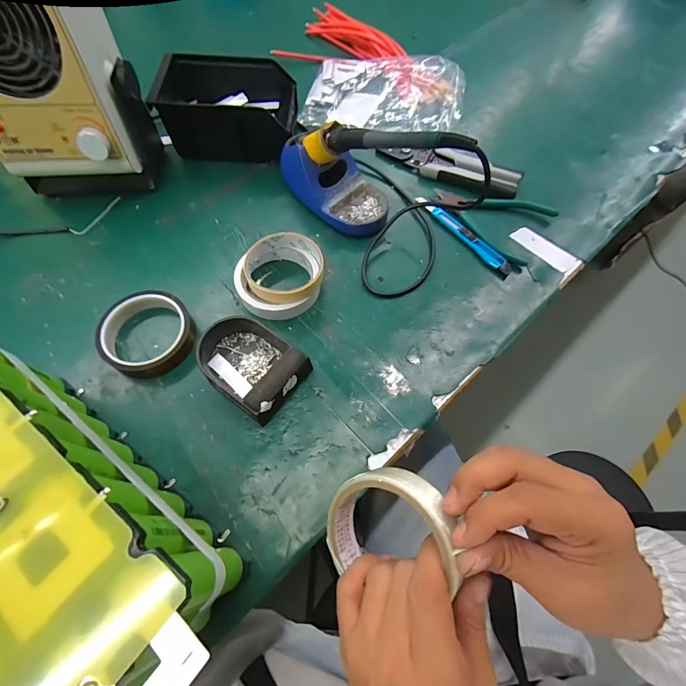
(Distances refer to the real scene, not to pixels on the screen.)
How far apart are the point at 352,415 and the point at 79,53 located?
0.43m

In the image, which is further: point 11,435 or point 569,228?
point 569,228

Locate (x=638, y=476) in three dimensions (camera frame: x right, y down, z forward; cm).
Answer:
(83.8, 37.9, 101.3)

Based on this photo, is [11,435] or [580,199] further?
[580,199]

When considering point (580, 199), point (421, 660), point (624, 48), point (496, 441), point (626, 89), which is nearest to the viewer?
point (421, 660)

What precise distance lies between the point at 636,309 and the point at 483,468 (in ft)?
4.35

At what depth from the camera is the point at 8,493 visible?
0.19m

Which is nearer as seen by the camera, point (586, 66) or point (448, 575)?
point (448, 575)

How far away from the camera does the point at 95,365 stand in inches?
14.85

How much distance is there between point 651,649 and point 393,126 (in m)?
0.58

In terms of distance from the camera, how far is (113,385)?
0.37 m

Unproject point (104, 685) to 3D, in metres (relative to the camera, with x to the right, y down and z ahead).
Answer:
(-0.104, 0.149, 0.151)

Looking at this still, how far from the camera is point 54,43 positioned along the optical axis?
34.7cm

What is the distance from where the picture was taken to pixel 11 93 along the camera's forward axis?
1.244 ft

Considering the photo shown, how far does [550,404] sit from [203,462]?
1.49 metres

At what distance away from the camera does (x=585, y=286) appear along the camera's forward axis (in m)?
1.27

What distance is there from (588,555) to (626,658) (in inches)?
4.24

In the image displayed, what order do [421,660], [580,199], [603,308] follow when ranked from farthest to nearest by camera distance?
[603,308], [580,199], [421,660]

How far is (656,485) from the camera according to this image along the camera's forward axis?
139.8 centimetres

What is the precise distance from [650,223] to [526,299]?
38.16 inches

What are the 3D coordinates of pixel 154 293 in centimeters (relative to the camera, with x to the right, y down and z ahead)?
(-19.8, -5.1, 38.6)

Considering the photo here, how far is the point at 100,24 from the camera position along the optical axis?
0.39 m

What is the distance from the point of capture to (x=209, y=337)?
365 mm
